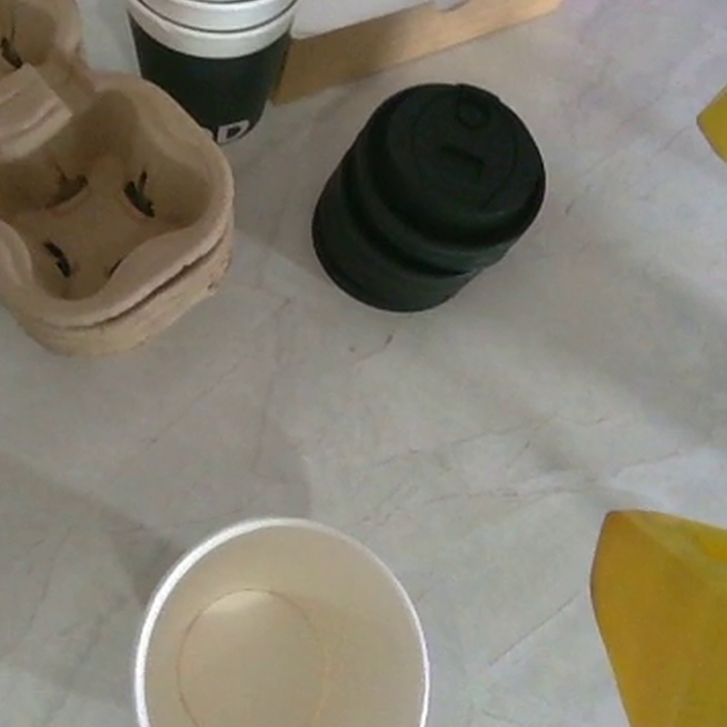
**Question:** How far am I from the cup near (x=280, y=630), measured at the fingertips? (Unit: inches) Write numbers in words.
**Answer:** eleven inches

